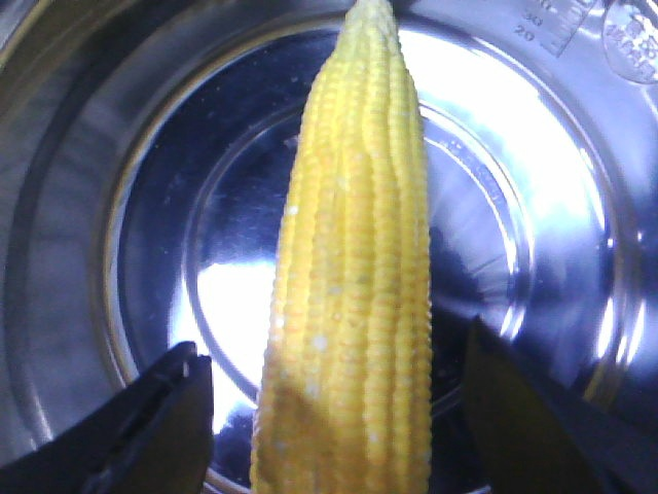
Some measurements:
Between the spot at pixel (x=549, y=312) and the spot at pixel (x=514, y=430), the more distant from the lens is the spot at pixel (x=549, y=312).
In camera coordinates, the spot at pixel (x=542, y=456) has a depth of 7.9cm.
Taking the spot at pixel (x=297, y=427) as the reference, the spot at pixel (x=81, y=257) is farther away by 7.1cm.
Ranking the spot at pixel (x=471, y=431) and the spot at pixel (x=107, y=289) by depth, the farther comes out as the spot at pixel (x=107, y=289).
